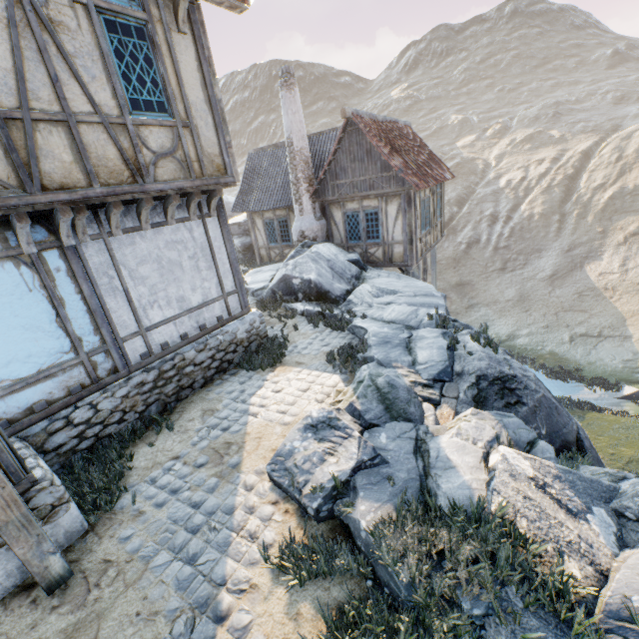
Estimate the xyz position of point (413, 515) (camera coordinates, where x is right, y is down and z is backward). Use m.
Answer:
(0.99, 2.05, -3.34)

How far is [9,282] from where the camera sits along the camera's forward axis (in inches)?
177

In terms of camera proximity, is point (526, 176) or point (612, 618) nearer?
point (612, 618)

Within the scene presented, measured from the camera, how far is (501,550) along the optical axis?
9.29 ft

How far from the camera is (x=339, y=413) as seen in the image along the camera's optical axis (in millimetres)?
4637

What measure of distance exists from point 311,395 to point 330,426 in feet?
5.65

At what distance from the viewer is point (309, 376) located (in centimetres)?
680

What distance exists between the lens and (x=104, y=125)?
470 centimetres

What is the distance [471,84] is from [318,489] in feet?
321

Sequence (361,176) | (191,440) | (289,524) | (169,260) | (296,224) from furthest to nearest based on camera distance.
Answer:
1. (296,224)
2. (361,176)
3. (169,260)
4. (191,440)
5. (289,524)

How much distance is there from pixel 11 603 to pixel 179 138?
672 cm

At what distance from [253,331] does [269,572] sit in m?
5.37

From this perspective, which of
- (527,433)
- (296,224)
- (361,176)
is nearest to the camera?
(527,433)

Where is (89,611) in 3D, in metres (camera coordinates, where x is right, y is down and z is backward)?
(-2.38, 3.03, -3.31)

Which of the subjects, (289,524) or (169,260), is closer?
(289,524)

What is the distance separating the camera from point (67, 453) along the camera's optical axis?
511cm

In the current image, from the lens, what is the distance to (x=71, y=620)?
3258 mm

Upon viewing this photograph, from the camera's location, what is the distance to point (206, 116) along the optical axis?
601 cm

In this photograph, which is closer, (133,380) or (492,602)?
(492,602)

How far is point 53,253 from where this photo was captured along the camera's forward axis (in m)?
4.86

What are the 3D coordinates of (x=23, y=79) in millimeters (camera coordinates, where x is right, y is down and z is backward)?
(-3666, -2974, -3957)

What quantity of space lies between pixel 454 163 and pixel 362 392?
53.2 metres

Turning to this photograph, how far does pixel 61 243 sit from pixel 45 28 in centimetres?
272
